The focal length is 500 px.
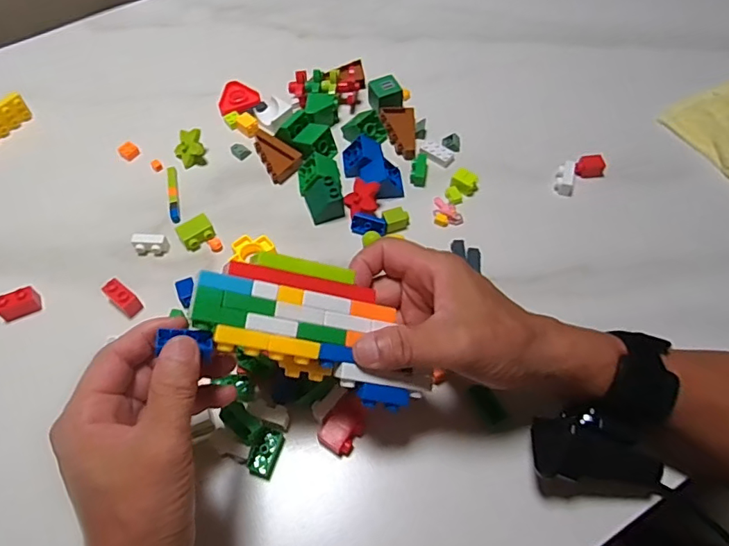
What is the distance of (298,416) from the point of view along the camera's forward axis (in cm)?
38.7

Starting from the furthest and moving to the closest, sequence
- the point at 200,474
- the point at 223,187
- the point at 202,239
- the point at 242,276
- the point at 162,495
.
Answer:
the point at 223,187, the point at 202,239, the point at 200,474, the point at 242,276, the point at 162,495

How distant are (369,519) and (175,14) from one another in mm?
658

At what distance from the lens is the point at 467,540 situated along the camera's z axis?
0.36 m

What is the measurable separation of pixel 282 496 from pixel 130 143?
39.2 cm

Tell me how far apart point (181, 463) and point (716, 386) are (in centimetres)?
32.1

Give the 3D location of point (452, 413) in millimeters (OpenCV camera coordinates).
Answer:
(62, 103, 387)

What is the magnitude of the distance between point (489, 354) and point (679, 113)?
17.00 inches

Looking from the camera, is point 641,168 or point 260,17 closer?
point 641,168

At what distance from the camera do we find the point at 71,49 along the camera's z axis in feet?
2.00

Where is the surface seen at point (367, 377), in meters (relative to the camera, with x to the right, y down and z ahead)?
(0.000, 0.064, 0.317)

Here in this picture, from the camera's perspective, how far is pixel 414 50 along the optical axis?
2.044ft

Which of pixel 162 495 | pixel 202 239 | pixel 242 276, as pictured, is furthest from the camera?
pixel 202 239

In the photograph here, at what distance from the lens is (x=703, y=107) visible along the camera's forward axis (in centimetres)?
56.6

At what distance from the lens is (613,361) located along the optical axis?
0.33 m

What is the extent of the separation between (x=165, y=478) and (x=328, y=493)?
156 mm

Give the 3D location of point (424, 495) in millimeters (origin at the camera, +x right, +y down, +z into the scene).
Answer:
(40, 157, 373)

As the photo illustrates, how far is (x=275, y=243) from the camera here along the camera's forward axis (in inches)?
18.71

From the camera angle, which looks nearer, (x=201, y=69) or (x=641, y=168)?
(x=641, y=168)

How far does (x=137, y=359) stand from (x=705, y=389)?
1.134ft

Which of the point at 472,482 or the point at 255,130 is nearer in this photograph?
the point at 472,482

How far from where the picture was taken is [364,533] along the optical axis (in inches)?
14.17

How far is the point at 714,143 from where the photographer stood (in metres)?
0.54
